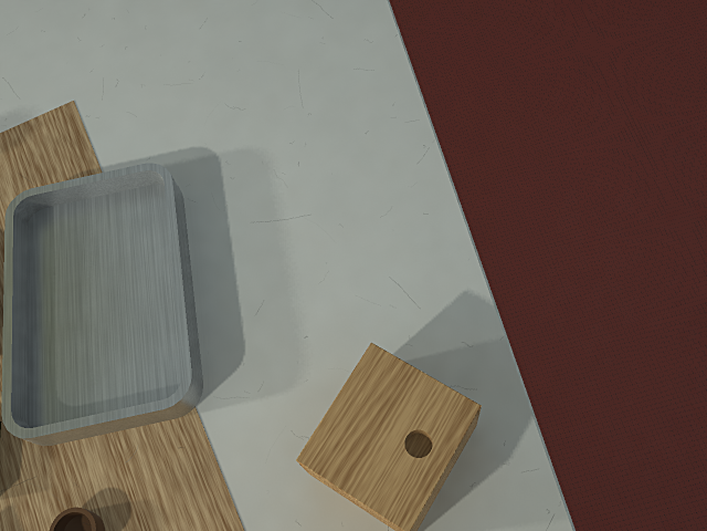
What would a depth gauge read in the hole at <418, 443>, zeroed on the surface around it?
11 mm
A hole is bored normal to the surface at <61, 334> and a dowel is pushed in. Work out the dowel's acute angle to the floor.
90°
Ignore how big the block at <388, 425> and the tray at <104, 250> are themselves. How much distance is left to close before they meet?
93 mm
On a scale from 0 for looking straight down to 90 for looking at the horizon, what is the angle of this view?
25°
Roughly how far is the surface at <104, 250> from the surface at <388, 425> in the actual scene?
265 mm
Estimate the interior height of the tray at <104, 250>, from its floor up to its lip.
20 mm
